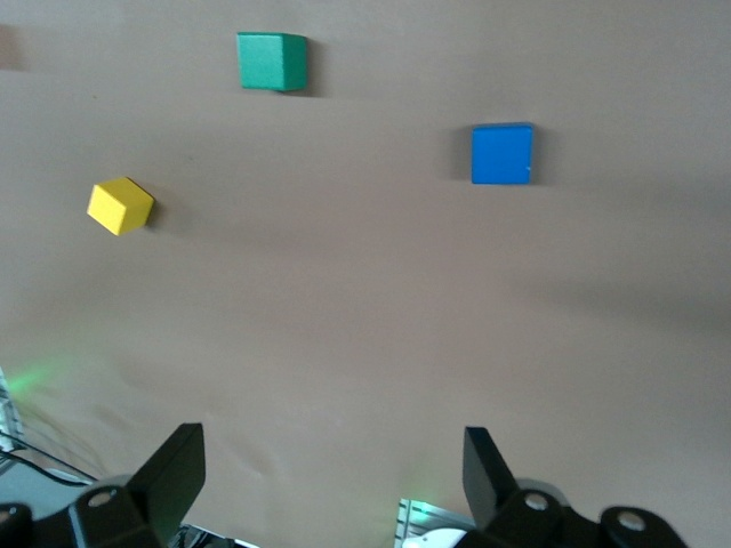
Tell me the width of the green cube in the real world.
[A] 67 mm
[B] 134 mm
[C] 546 mm
[D] 271 mm

[A] 67 mm

Tell me the width of the blue block near <500, 145> in the real world.
[A] 24 mm
[B] 106 mm
[C] 50 mm

[C] 50 mm

